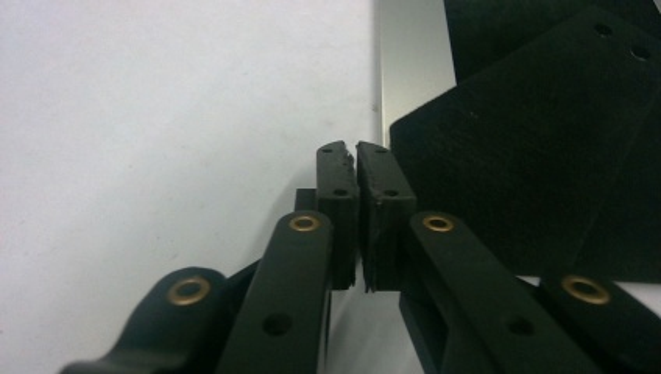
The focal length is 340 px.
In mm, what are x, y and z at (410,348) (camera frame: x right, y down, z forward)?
(22, 45, 94)

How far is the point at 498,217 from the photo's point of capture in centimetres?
9.8

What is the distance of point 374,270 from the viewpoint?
83mm

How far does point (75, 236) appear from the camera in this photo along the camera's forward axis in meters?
0.10

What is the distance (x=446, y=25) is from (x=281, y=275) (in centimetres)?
13.8

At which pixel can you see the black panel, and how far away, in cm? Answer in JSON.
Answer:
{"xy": [529, 170], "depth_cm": 11.0}

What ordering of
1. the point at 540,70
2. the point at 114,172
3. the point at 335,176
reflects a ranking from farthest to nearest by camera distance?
the point at 540,70 > the point at 114,172 > the point at 335,176

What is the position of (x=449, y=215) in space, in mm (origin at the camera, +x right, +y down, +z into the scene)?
(27, 7, 77)

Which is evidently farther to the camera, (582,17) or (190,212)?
(582,17)

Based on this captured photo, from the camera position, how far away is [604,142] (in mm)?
120

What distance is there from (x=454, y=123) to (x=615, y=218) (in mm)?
60

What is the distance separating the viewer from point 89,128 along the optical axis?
11.8 cm

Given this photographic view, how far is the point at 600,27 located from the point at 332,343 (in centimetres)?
16.8

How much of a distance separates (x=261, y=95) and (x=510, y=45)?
10.8cm

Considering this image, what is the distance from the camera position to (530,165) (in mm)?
111

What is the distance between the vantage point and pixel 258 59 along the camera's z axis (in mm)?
136

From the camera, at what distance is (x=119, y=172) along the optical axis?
11.1 cm

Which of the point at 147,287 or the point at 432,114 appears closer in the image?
the point at 147,287
